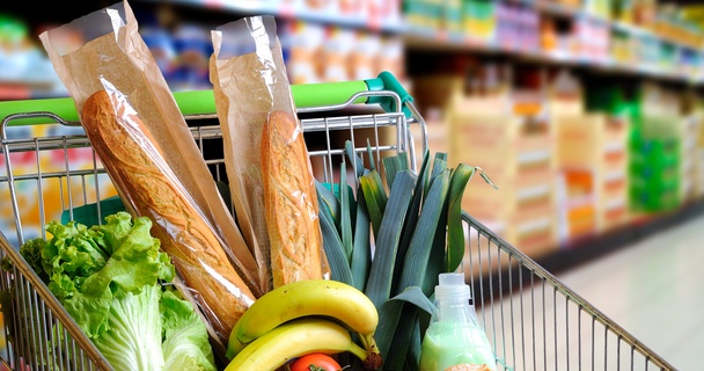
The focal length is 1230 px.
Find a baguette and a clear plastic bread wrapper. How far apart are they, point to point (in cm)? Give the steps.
Baguette: pixel (167, 209), depth ≈ 164.6 cm
Clear plastic bread wrapper: pixel (265, 153), depth ≈ 172.3 cm
Offset in the image plane ≈ 14.8 cm
Depth offset = 172.3 - 164.6 = 7.7 cm
Straight-line distance = √(offset in the image plane² + depth offset²) = √(14.8² + 7.7²) = 16.7 cm
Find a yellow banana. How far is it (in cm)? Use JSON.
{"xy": [306, 306], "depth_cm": 154.6}
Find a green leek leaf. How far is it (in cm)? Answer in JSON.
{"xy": [411, 217], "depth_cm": 177.1}
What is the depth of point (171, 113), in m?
1.74
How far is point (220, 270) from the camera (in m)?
1.65
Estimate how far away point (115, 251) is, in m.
1.50
